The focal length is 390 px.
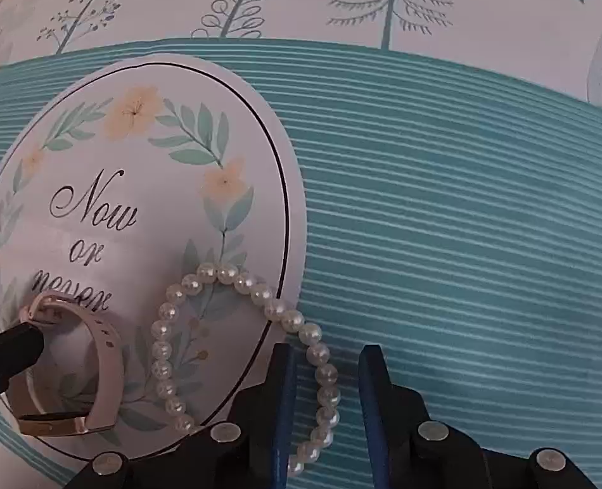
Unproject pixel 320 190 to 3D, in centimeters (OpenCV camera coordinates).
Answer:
(0.7, -2.0, 14.5)

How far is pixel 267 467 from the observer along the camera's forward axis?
6.9 centimetres

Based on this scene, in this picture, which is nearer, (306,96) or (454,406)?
(454,406)

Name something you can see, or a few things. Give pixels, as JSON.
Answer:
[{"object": "pearl bracelet", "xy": [243, 354]}]

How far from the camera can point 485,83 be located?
0.147 metres

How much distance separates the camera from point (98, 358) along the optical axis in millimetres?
128

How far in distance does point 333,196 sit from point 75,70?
180 millimetres

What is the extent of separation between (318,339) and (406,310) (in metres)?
0.032

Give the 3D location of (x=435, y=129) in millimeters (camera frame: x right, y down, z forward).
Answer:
(53, -47, 145)

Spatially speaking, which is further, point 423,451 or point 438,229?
point 438,229

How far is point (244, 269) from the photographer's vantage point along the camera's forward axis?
5.56 inches

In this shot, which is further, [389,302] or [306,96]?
[306,96]

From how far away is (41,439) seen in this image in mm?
136

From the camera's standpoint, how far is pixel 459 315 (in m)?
0.126

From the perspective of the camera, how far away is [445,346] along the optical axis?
0.406 feet

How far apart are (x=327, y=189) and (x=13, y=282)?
16.3 cm

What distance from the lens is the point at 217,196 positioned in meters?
0.151

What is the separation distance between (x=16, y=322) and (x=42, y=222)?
0.052 metres
